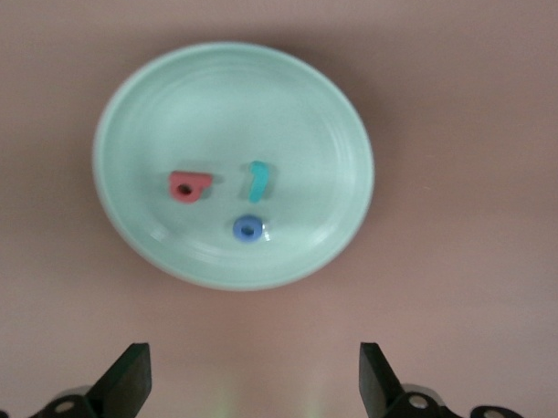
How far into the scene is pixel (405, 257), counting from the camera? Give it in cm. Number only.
33.1
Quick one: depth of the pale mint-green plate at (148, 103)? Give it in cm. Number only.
23.9
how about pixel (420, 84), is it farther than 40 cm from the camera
No.
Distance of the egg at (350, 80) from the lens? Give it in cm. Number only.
Not in the image.
